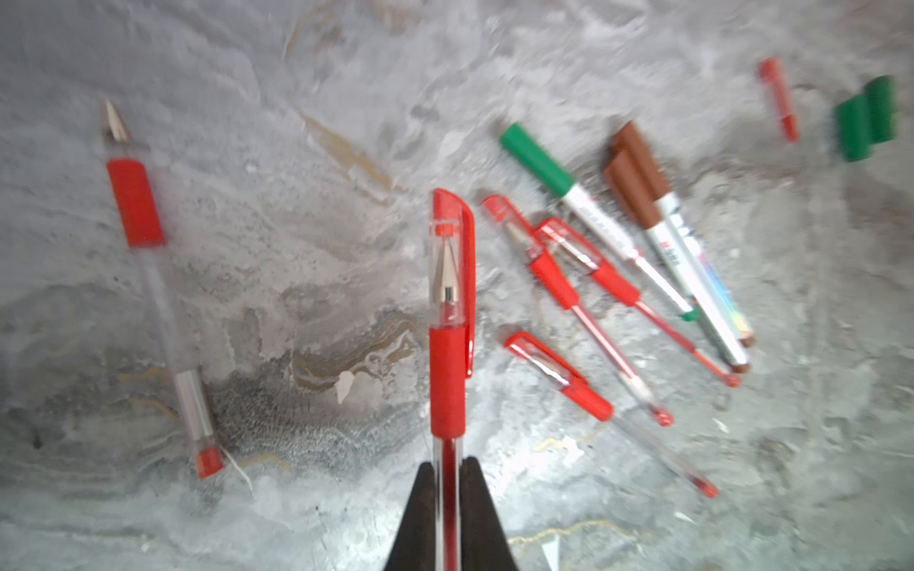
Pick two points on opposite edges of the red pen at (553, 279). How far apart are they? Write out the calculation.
Actual size: about 14.8 cm
Endpoints: (492, 196), (662, 425)
Apparent size = sqrt((662 - 492)^2 + (425 - 196)^2) = 285 px
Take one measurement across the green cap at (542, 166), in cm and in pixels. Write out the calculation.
Actual size: about 4.2 cm
Endpoints: (506, 130), (568, 192)
Apparent size = sqrt((568 - 506)^2 + (192 - 130)^2) = 88 px
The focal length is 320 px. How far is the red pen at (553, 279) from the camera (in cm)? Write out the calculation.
Depth = focal length * actual size / apparent size = 320 * 14.8 / 285 = 16.6 cm
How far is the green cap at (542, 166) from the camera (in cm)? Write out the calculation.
Depth = focal length * actual size / apparent size = 320 * 4.2 / 88 = 15.3 cm
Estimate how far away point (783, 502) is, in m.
0.202
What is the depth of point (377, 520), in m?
0.142
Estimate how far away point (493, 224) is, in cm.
15.8
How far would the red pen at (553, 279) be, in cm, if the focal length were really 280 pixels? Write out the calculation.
Depth = focal length * actual size / apparent size = 280 * 14.8 / 285 = 14.5 cm
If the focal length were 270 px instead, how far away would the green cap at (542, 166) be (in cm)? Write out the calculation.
Depth = focal length * actual size / apparent size = 270 * 4.2 / 88 = 12.9 cm
